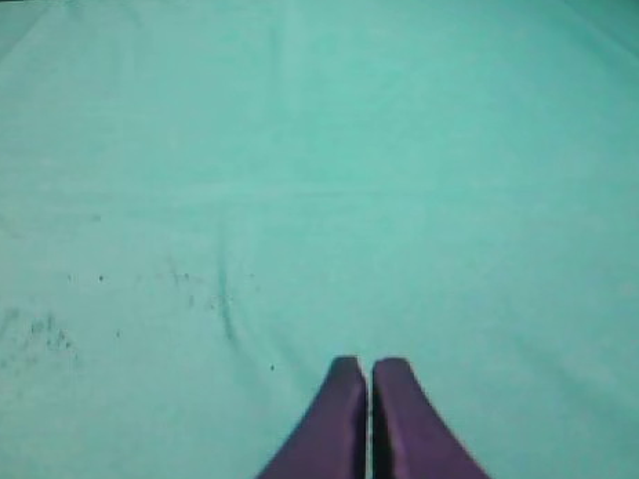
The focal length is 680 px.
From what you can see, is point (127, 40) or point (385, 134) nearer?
point (385, 134)

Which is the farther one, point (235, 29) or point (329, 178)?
point (235, 29)

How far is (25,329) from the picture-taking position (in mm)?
338

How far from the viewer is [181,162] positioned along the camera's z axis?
43.3 cm

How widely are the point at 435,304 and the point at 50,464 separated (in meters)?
0.174

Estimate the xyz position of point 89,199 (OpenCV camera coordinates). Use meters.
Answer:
(-0.136, -0.024, 0.414)

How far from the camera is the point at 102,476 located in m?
0.274

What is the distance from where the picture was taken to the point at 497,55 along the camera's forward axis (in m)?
0.502

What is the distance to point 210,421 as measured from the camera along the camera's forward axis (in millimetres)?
286

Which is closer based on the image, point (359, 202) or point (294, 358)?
point (294, 358)

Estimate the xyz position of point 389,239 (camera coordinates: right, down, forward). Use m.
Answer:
(0.037, 0.000, 0.358)

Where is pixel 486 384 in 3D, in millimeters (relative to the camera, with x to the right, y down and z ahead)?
(70, 61, 284)

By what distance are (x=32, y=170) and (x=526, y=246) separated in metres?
0.308

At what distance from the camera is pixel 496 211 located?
0.367 metres

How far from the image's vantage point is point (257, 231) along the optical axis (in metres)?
0.375

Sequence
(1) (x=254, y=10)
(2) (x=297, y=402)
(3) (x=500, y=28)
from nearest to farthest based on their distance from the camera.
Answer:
(2) (x=297, y=402)
(3) (x=500, y=28)
(1) (x=254, y=10)

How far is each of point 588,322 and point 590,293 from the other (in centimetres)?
1.8

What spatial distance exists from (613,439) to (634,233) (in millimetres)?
126

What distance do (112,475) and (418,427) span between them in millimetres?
216

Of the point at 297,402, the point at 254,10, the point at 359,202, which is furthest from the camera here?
the point at 254,10

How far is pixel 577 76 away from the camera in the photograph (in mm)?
469

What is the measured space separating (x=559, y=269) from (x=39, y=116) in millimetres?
373

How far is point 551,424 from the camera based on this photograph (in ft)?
0.875
